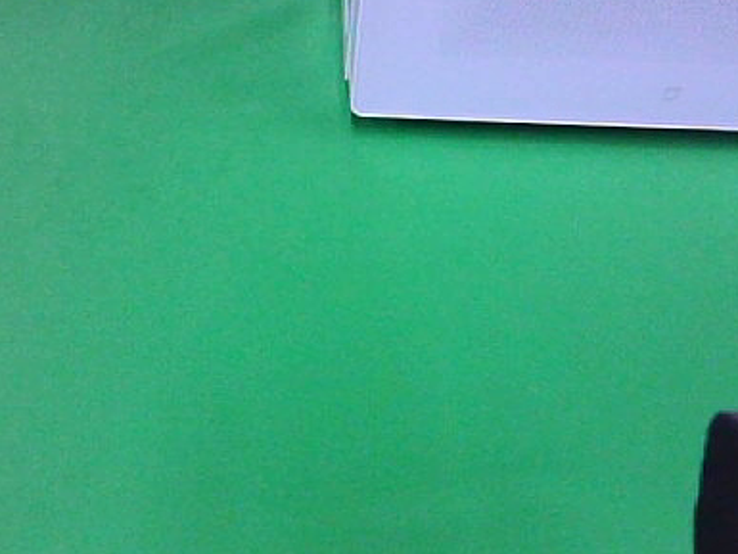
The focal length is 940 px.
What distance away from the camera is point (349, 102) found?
21.83 inches

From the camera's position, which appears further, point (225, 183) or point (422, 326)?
point (225, 183)

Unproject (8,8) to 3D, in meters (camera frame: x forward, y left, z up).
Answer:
(0.594, 0.230, 0.172)

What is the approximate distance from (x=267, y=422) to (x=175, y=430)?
0.04 meters

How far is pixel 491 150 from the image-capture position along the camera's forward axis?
0.53m

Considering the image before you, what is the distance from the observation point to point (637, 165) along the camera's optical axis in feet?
1.74

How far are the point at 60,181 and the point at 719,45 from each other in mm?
355

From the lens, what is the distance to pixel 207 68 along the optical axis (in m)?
0.57

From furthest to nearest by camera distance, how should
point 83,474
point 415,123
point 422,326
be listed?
point 415,123
point 422,326
point 83,474

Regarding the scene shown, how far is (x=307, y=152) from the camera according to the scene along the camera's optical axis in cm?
52.5

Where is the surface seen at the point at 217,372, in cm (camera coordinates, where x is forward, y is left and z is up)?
(43.1, 6.9, -4.4)

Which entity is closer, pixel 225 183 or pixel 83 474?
pixel 83 474

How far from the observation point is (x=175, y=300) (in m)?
0.46

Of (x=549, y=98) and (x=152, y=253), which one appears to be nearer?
(x=152, y=253)

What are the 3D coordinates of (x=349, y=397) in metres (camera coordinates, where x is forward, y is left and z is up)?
(0.427, 0.009, -0.054)

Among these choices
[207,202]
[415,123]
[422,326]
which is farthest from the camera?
[415,123]

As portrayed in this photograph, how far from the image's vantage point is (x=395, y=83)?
50.8cm

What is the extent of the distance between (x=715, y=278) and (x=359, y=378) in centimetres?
19.0

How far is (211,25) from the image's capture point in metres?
0.59

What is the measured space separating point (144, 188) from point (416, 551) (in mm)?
240

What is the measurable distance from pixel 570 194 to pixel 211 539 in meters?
0.26

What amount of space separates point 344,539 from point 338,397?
0.07 metres

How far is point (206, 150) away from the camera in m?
0.52
